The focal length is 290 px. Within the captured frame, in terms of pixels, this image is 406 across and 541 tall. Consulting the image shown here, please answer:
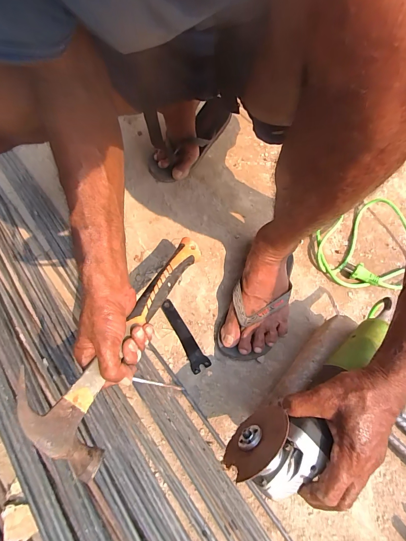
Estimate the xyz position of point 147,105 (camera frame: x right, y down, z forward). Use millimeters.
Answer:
(-88, -260, 455)

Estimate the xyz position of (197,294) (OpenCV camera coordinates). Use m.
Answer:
(-0.009, 0.046, 0.538)

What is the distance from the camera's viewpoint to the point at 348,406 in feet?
0.96

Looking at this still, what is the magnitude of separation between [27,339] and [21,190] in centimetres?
35.4

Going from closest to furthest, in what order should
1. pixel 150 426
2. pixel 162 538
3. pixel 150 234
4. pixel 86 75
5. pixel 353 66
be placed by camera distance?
pixel 353 66 < pixel 86 75 < pixel 162 538 < pixel 150 426 < pixel 150 234

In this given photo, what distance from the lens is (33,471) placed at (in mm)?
400

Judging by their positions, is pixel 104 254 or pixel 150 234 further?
pixel 150 234

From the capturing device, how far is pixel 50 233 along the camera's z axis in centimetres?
59.1

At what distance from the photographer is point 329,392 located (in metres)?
0.31

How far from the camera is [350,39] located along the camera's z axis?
14.4 cm

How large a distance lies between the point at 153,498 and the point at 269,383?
0.23 m

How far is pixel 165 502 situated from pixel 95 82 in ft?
1.83

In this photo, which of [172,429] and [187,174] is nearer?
[172,429]

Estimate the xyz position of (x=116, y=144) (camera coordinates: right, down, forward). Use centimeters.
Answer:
(-11.0, -16.1, 36.6)

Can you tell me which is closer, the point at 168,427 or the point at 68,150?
the point at 68,150

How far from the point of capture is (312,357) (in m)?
0.43

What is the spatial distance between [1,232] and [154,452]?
20.42 inches

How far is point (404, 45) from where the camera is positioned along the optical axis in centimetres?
13.6

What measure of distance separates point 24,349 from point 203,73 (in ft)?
1.69

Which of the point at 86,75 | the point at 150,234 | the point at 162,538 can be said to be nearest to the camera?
the point at 86,75

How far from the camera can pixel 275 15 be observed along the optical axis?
19.2 cm

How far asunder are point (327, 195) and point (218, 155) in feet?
1.68

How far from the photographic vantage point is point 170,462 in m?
0.43
